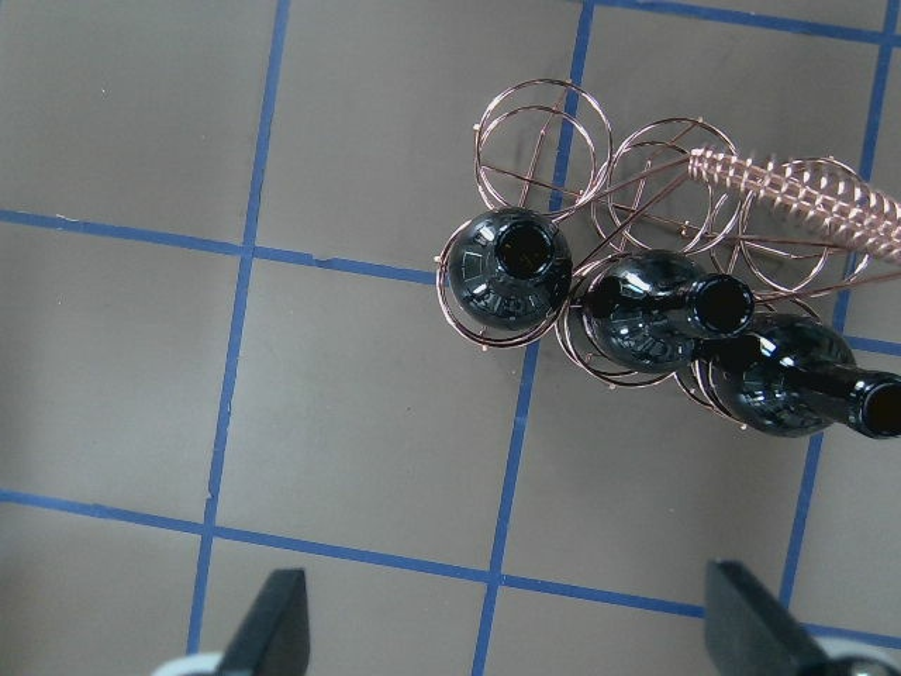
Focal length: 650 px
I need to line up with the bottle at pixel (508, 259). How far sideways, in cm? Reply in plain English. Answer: Looks like 1.1cm right.
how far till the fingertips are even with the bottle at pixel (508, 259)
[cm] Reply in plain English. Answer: About 12.5cm along the axis.
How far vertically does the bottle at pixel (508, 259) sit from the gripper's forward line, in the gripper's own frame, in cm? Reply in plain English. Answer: I'd say 8.1cm up.
